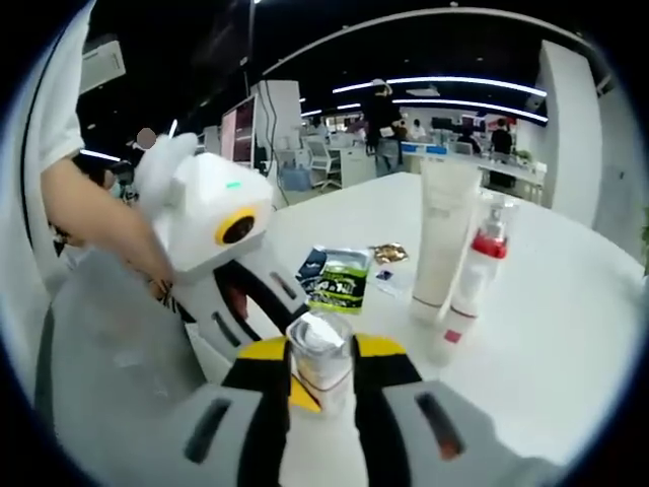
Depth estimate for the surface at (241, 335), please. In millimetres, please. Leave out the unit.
120
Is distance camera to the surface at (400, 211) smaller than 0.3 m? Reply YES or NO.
NO
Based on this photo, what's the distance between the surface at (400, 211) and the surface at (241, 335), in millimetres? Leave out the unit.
537
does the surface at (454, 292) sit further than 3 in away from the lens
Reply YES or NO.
YES
